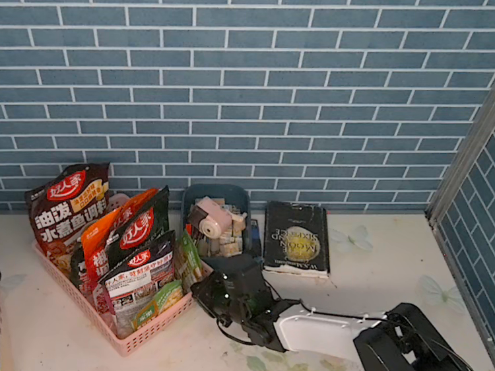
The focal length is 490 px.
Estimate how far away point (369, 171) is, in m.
1.185
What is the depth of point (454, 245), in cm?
121.8
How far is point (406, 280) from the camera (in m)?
1.113
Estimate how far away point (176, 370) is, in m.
0.970
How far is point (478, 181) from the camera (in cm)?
110.8
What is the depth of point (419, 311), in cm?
57.9
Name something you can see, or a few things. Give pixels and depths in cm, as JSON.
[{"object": "green small condiment packet", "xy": [163, 296], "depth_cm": 93.2}, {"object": "black moon book", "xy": [296, 234], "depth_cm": 116.8}, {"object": "pink tape roll", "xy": [217, 222], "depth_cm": 111.3}]
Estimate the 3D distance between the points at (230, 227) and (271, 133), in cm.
23.7
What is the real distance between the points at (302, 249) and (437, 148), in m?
0.390
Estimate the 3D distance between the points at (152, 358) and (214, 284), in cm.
21.4
